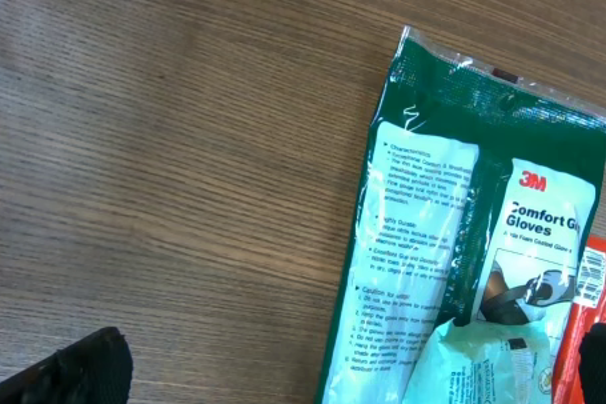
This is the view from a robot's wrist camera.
Operator: If the package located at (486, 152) were slid sideways to the farther side edge of the photo, which edge would it reach, left or right?
Robot: Left.
Operator: If a grasp were aimed at the exact centre of this view, on which side of the package would the gripper close, left or right?
Robot: Left.
